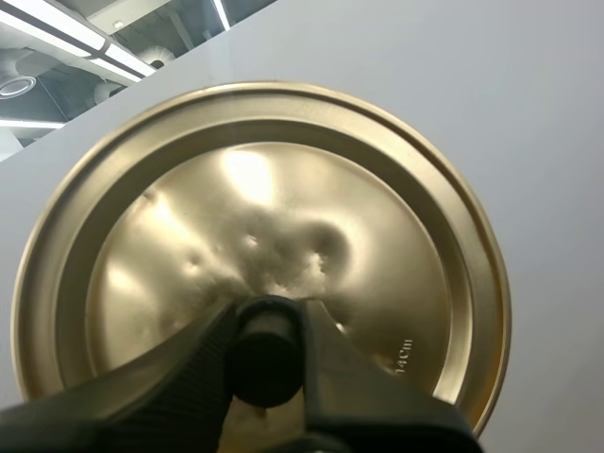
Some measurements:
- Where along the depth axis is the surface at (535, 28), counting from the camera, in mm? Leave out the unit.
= 392
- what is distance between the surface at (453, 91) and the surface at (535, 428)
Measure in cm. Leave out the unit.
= 41.7
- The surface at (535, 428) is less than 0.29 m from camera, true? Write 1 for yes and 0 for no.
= 0
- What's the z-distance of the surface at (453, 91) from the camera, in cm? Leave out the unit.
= 39.1
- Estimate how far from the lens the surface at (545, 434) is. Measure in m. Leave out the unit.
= 0.448
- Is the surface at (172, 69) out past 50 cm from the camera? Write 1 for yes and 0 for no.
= 0
